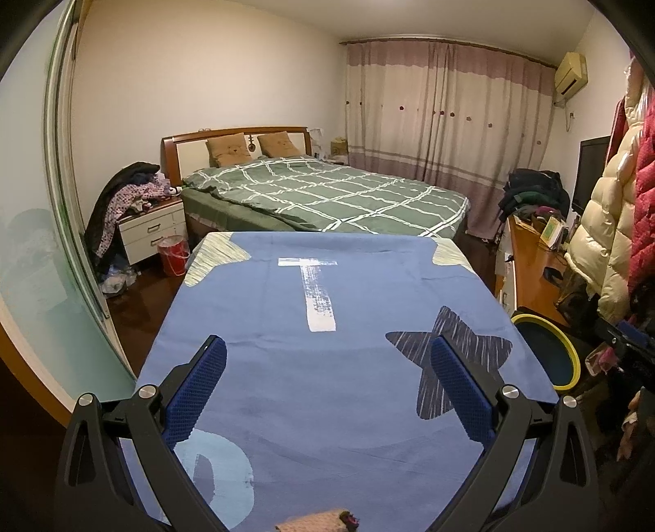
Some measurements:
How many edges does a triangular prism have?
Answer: Nine edges.
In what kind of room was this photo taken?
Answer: It was taken in a bedroom.
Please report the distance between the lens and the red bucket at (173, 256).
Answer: 1.63 m
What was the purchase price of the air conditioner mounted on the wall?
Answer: The photo cannot show that.
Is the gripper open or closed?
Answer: It is open.
